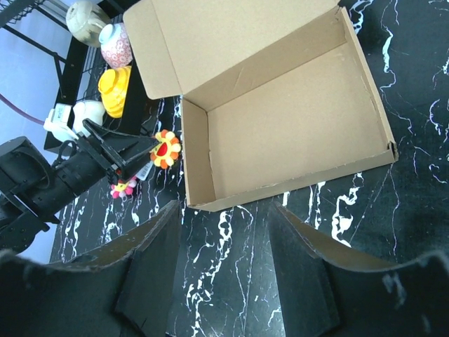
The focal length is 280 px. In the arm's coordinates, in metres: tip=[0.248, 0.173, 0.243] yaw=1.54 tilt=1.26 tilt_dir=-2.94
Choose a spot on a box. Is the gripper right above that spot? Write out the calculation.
Box: at (284, 112)
Where the gripper would land: (339, 234)
Gap right in the image ≈ -0.051 m
Gap up in the image ≈ 0.177 m
Image right, in the arm's axes = (cos(yaw), sin(yaw)) = (cos(1.54), sin(1.54)) = (0.031, 1.000)
Image up, in the arm's axes = (-sin(yaw), cos(yaw)) = (-1.000, 0.031)
Move = gap right × image right + gap up × image up = -0.051 × (0.031, 1.000) + 0.177 × (-1.000, 0.031) = (-0.179, -0.046) m
Target = tip + move = (0.248, 0.173) + (-0.179, -0.046) = (0.069, 0.127) m
Distance to move = √((-0.179)² + (-0.046)²) = 0.185 m
Lined up (within 0.02 m)? 0.185 ≥ 0.02, so no
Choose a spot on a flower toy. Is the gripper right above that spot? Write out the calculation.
Flower toy: at (164, 154)
Where the gripper would land: (339, 234)
Gap right in the image ≈ -0.283 m
Gap up in the image ≈ 0.160 m
Image right, in the arm's axes = (cos(yaw), sin(yaw)) = (cos(1.54), sin(1.54)) = (0.031, 1.000)
Image up, in the arm's axes = (-sin(yaw), cos(yaw)) = (-1.000, 0.031)
Move = gap right × image right + gap up × image up = -0.283 × (0.031, 1.000) + 0.160 × (-1.000, 0.031) = (-0.169, -0.278) m
Target = tip + move = (0.248, 0.173) + (-0.169, -0.278) = (0.079, -0.105) m
Distance to move = √((-0.169)² + (-0.278)²) = 0.325 m
Lined up (within 0.02 m)? 0.325 ≥ 0.02, so no
